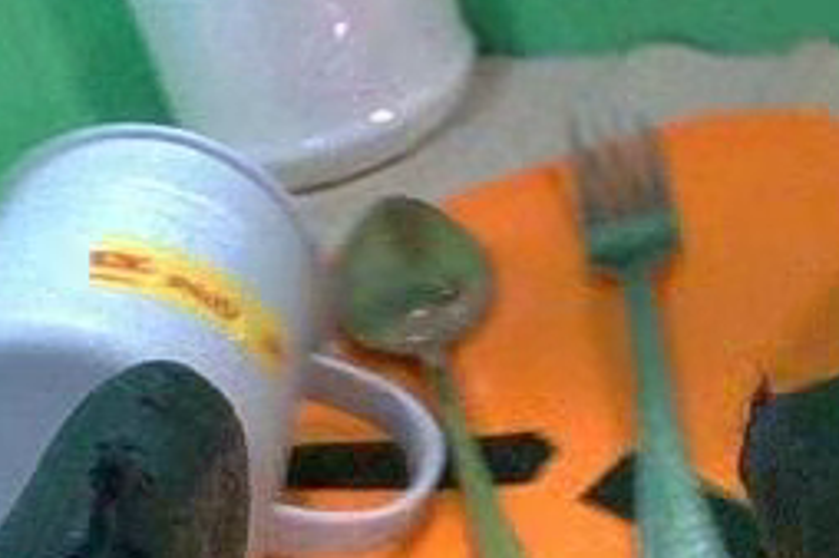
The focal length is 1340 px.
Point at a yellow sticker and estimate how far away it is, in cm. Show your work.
Pixel: (166, 275)
Edge pixels: (93, 246), (281, 336)
Apparent span = sqrt((281 - 93)**2 + (336 - 246)**2) = 208 px
Physical span ~ 4.0 cm
Distance from the camera = focal length * physical span / apparent span = 1340 * 4.0 / 208 = 25.8 cm
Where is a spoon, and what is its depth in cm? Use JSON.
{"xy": [411, 275], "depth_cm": 34.6}
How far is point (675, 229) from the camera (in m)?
0.345
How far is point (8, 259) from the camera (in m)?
0.251
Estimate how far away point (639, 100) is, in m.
0.430
